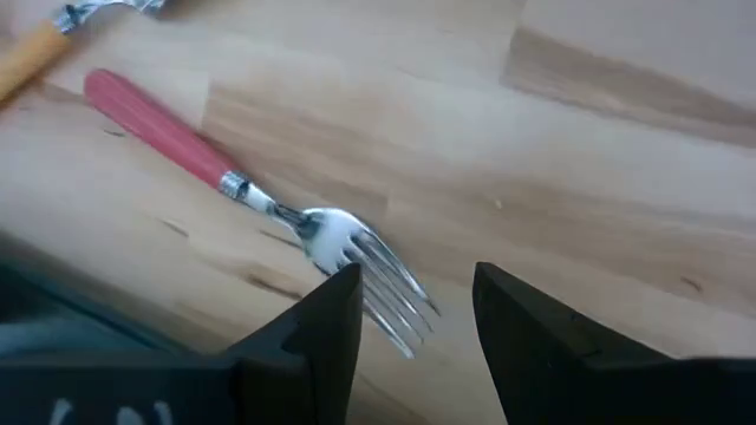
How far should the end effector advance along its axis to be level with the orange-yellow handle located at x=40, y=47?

10.3 centimetres.

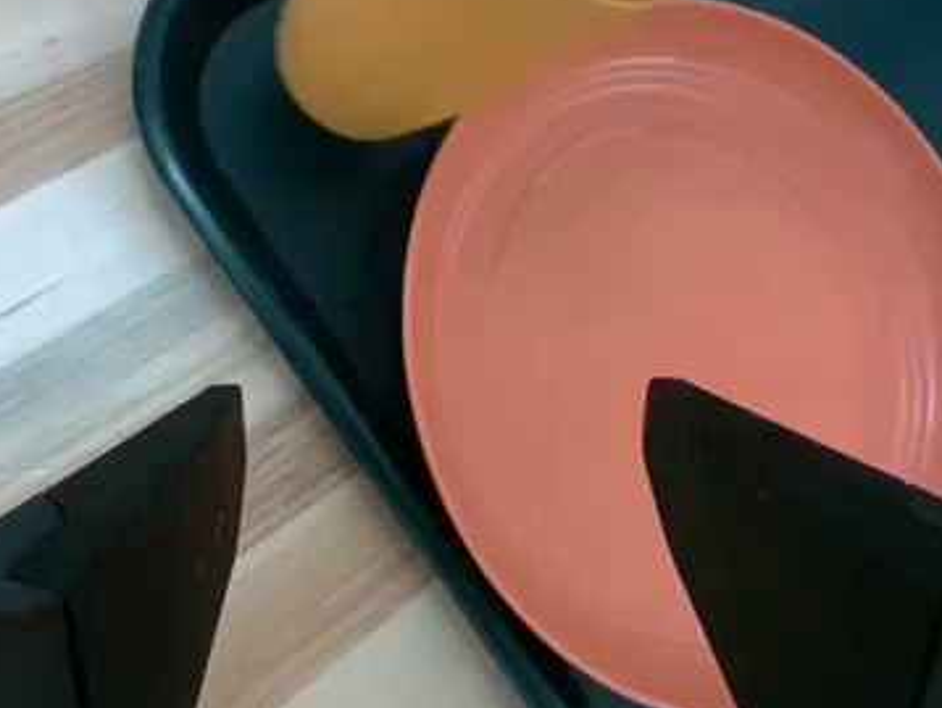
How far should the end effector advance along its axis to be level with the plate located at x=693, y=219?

22.9 centimetres.

